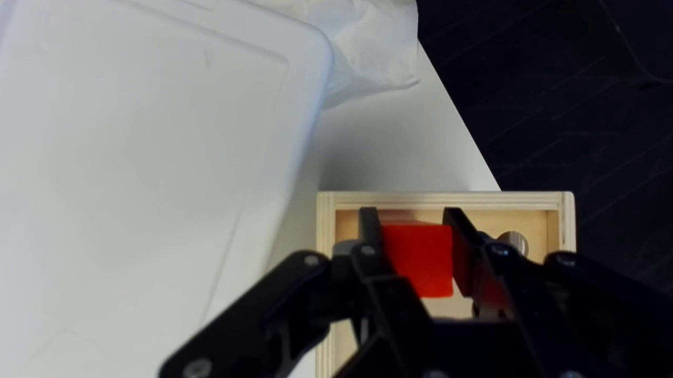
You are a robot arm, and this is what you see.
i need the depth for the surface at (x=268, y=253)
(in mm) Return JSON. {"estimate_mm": 220}
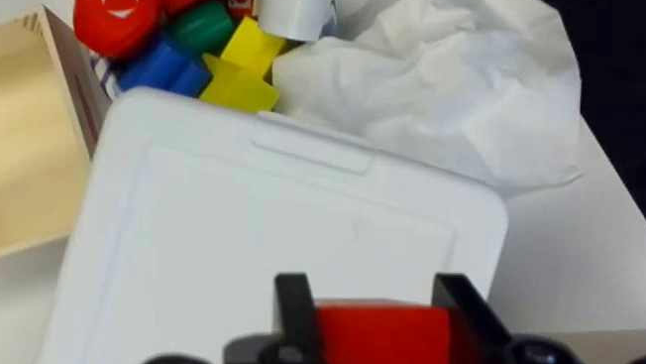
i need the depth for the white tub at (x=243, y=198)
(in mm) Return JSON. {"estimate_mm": 355}
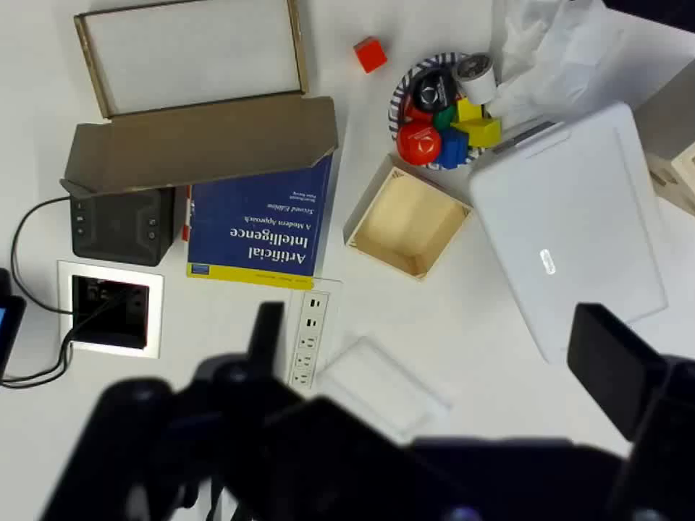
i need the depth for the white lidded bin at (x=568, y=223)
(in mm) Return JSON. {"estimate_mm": 695}
